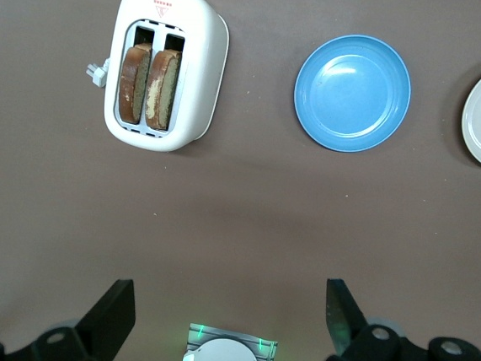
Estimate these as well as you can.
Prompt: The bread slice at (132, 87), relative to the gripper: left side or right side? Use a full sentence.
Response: Relative to the end effector, the bread slice at (132, 87) falls on the left.

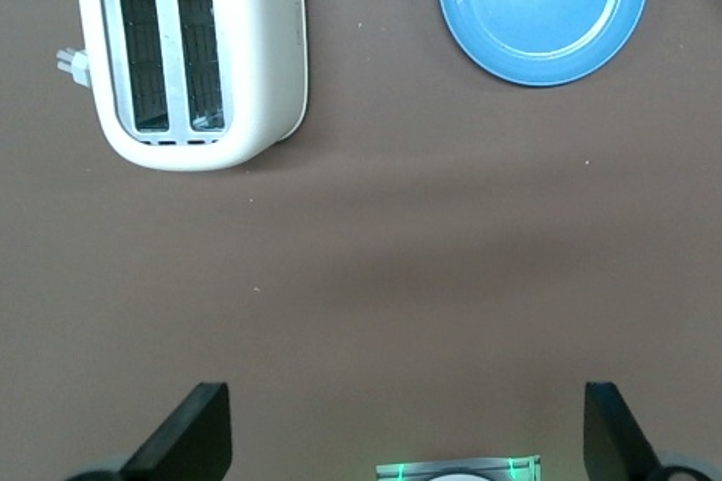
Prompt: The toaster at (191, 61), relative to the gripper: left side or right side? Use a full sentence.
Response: Relative to the end effector, the toaster at (191, 61) falls on the left.

